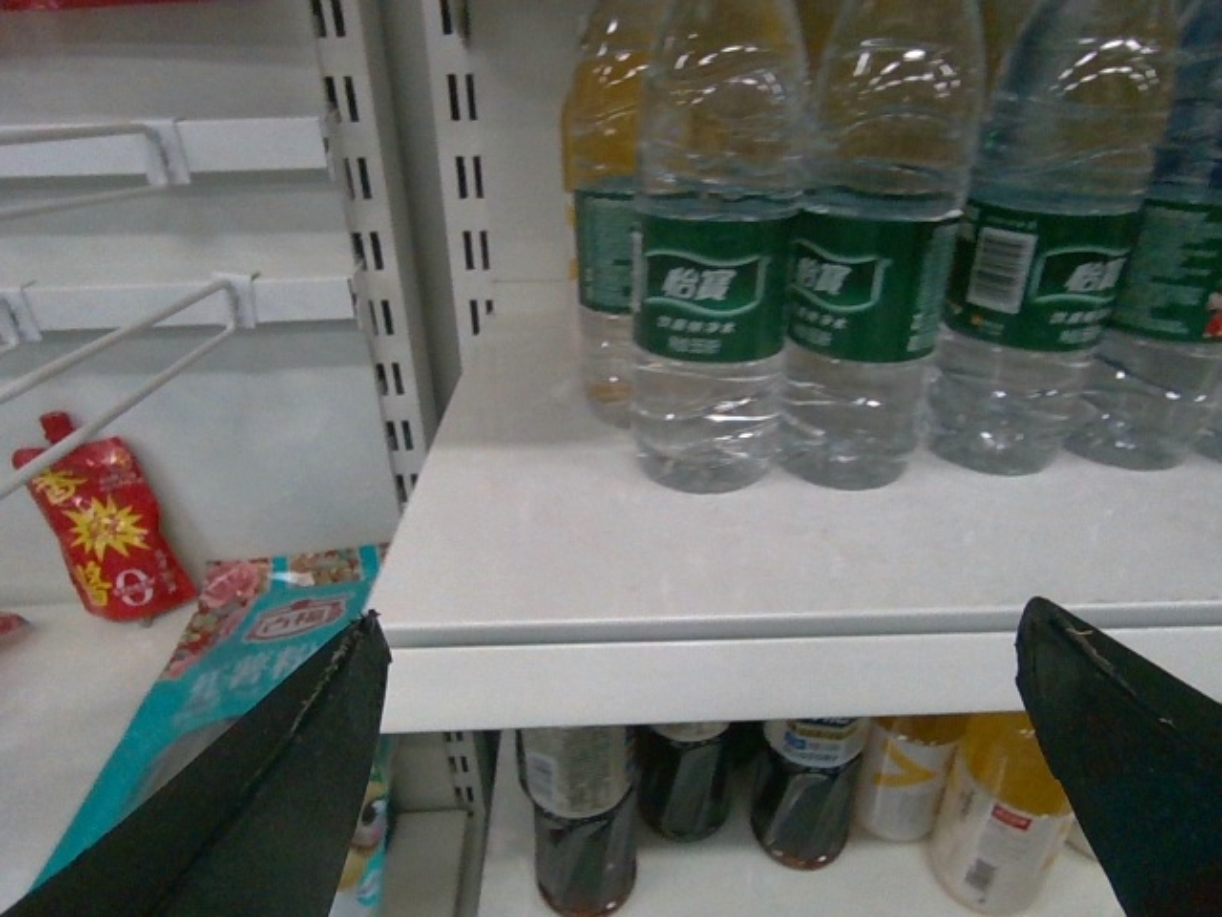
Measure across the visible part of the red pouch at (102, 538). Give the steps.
True size ~ 8.4 cm
Edges: (63, 557), (160, 511)
Size in the image = sqrt((160 - 63)**2 + (557 - 511)**2) = 107 px
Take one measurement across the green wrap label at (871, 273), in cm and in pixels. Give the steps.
True size ~ 5.3 cm
Edges: (869, 362), (873, 220)
Size in the image = sqrt((873 - 869)**2 + (362 - 220)**2) = 142 px
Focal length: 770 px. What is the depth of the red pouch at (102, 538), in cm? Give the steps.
Distance = focal length * true size / size in the image = 770 * 8.4 / 107 = 60.4 cm
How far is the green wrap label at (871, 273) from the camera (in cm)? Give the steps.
Distance = focal length * true size / size in the image = 770 * 5.3 / 142 = 28.7 cm
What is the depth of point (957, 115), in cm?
26.7
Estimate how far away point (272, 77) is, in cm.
47.6
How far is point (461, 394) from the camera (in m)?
0.437
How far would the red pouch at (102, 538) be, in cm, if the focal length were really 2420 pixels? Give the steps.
Distance = focal length * true size / size in the image = 2420 * 8.4 / 107 = 190.0 cm
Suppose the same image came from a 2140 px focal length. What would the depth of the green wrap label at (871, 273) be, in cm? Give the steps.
Distance = focal length * true size / size in the image = 2140 * 5.3 / 142 = 79.9 cm
